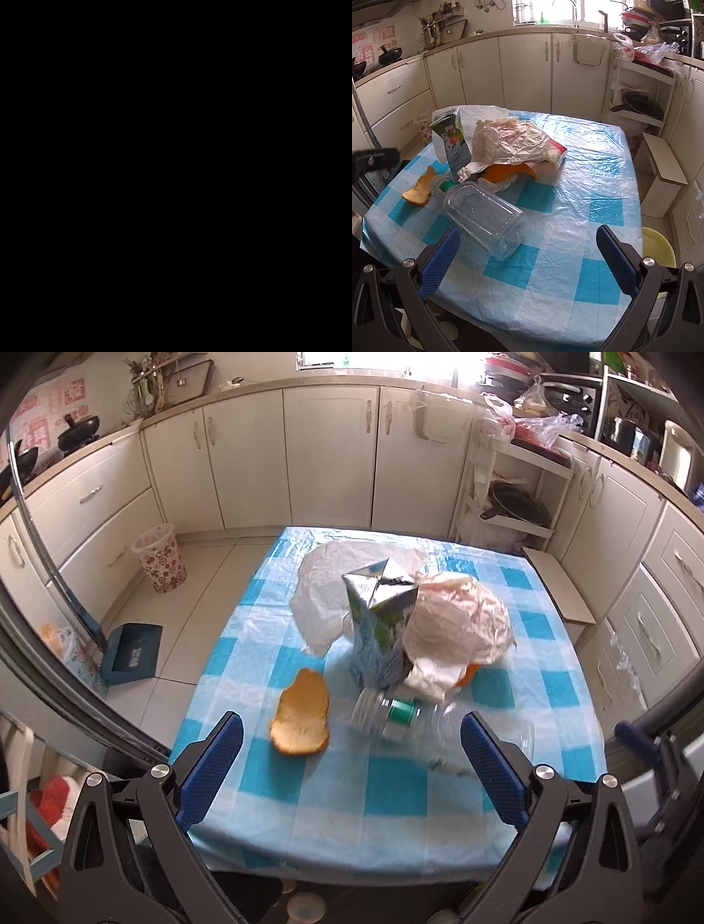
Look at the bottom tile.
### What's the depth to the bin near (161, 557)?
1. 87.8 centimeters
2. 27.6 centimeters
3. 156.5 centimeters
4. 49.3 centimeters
1.

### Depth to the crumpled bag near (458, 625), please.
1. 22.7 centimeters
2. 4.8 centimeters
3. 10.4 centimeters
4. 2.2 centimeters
1.

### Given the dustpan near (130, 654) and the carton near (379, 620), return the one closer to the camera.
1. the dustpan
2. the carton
2.

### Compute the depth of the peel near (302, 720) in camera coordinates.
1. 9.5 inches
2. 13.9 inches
1.

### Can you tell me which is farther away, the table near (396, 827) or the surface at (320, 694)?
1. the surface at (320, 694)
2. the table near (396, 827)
1.

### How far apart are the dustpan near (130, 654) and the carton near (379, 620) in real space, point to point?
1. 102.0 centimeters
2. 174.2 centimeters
1.

